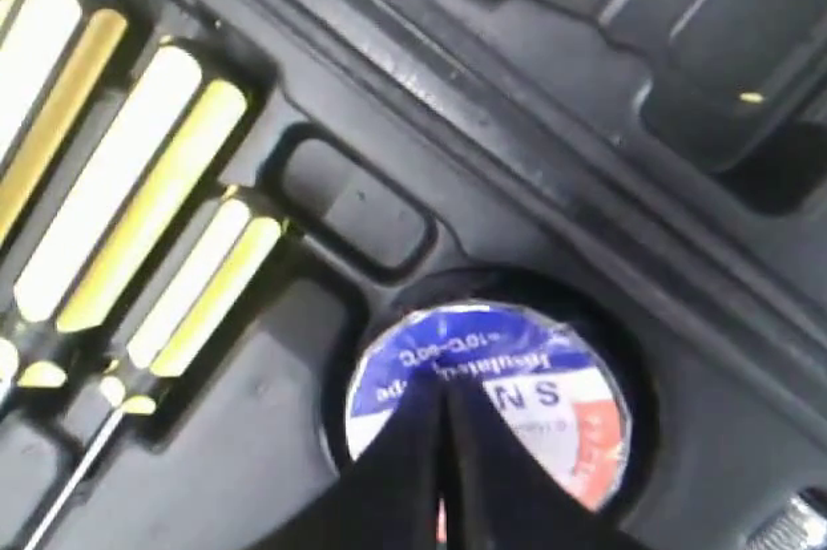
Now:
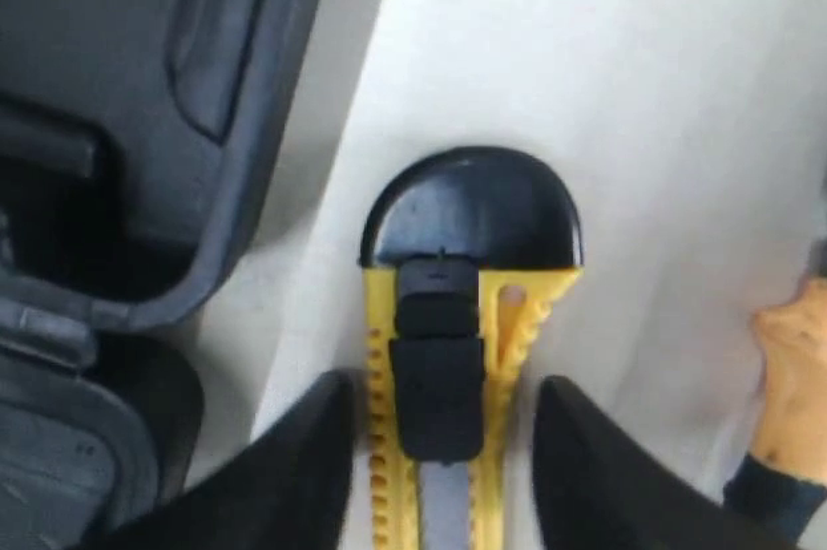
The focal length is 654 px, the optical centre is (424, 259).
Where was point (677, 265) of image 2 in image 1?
out of view
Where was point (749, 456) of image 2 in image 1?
out of view
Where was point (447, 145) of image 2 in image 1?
out of view
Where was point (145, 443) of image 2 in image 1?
out of view
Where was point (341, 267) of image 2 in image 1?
out of view
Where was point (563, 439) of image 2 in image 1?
on the gripper
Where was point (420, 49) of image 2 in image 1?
out of view
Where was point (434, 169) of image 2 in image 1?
out of view
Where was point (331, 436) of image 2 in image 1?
on the gripper
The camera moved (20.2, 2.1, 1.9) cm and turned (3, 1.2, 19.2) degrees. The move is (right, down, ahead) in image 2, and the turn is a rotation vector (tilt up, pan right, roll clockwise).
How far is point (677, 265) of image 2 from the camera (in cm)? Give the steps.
Match in image 1: out of view, so can't triangulate
Depth by eye ≈ 11.7 cm
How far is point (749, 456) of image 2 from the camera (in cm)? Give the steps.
Match in image 1: out of view, so can't triangulate
Depth by eye ≈ 11.5 cm
